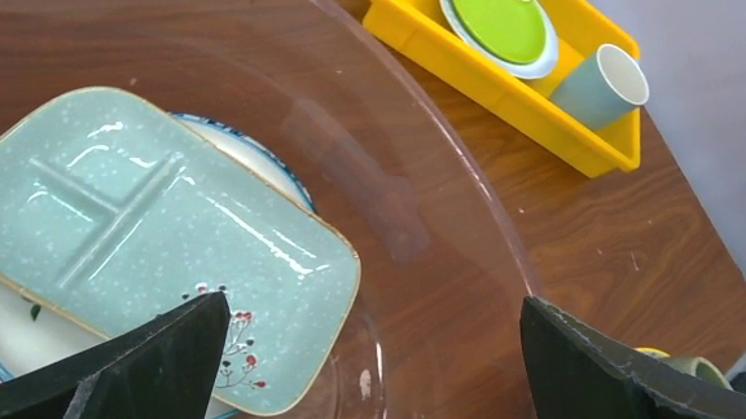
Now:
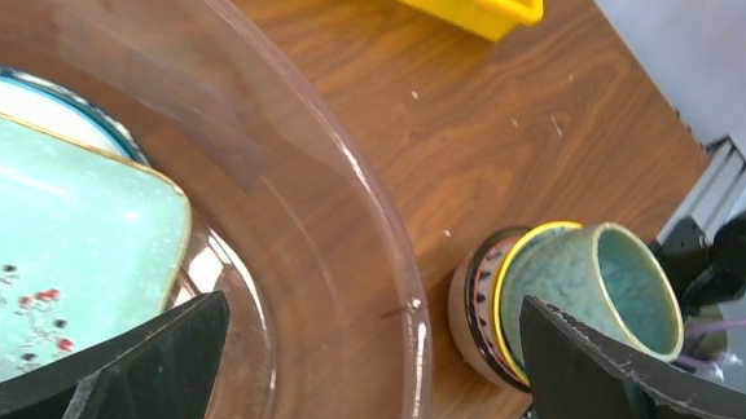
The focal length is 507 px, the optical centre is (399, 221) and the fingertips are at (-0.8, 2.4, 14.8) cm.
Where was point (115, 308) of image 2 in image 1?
[291, 340]
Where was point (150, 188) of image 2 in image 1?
[333, 247]
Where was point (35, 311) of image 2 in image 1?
[234, 327]
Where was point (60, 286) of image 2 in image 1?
[254, 311]
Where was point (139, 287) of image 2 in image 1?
[312, 326]
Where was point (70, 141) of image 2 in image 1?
[287, 197]
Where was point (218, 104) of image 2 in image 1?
[396, 185]
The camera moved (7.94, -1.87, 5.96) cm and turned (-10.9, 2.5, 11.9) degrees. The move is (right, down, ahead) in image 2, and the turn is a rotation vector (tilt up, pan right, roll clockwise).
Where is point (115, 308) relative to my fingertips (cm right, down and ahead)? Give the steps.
Match in image 1: (291, 340)
Lens distortion: small
Corrected for the turn = (291, 340) rotated by (10.9, -2.5, -11.9) degrees = (288, 264)
Disparity in x = 288 - 115 = 173 px
Pixels from centre = 288 - 399 = -111 px
Depth = (focal length × move right - pixels from centre × move ahead) / disparity = (507 × 7.94 - (-111) × 5.96) / 173 = (4025.58 - (-661.56)) / 173 = 4687.14 / 173 = 27.1 cm
Right of the camera = (x - centre x) × depth / focal length = (115 - 399) × 27.1 / 507 = -15.2 cm
Down from the camera = (y - centre y) × depth / focal length = (308 - 221) × 27.1 / 507 = 4.7 cm
Offset = (right, down, depth) - fingertips = (-15.2, 4.7, 27.1) - (-0.8, 2.4, 14.8) = (-14.4, 2.3, 12.3) cm
Between the fingers? no
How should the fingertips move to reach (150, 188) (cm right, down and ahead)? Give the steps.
Match in image 1: (333, 247)
Lens distortion: small
Corrected for the turn = (333, 247) rotated by (10.9, -2.5, -11.9) degrees = (307, 166)
Disparity in x = 307 - 150 = 157 px
Pixels from centre = 307 - 399 = -92 px
Depth = (focal length × move right - pixels from centre × move ahead) / disparity = (507 × 7.94 - (-92) × 5.96) / 157 = (4025.58 - (-548.32)) / 157 = 4573.9 / 157 = 29.1 cm
Right of the camera ≈ -14.5 cm
Down from the camera ≈ -1.9 cm
Offset = (right, down, depth) - fingertips = (-14.5, -1.9, 29.1) - (-0.8, 2.4, 14.8) = (-13.7, -4.3, 14.3) cm
Between the fingers? no
